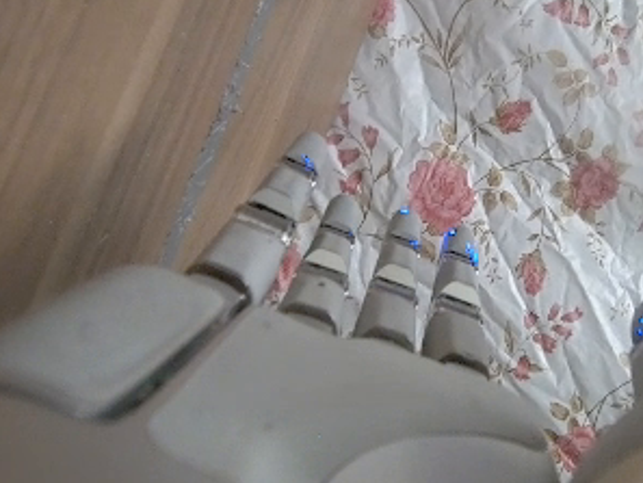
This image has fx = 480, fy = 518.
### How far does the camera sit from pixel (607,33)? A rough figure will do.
approx. 19 in

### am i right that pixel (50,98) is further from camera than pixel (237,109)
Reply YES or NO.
NO

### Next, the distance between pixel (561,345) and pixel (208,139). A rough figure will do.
approx. 17 in

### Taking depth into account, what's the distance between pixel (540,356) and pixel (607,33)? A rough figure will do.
approx. 14 in

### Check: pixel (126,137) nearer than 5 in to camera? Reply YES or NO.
NO

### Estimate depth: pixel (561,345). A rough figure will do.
approx. 20 in

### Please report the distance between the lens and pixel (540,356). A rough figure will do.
approx. 20 in

